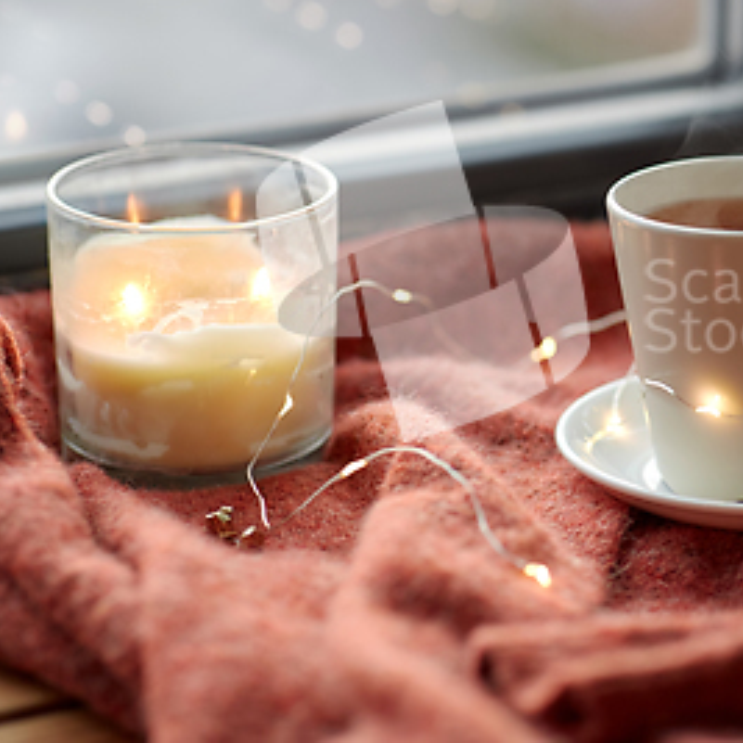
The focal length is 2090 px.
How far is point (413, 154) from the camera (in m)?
0.850
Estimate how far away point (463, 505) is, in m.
0.616
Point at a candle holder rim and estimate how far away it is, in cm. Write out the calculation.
Location: (173, 148)
Edges: (48, 190), (338, 185)
Size in the image = √((338 - 48)² + (190 - 185)²) = 290 px
Physical size ≈ 9.5 cm
Distance = focal length × physical size / size in the image = 2090 × 9.5 / 290 = 68.5 cm
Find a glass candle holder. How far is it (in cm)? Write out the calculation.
Location: (193, 310)
Edges: (193, 146), (193, 482)
Size in the image = 482 - 146 = 336 px
Physical size ≈ 10.8 cm
Distance = focal length × physical size / size in the image = 2090 × 10.8 / 336 = 67.2 cm
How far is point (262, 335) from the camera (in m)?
0.667
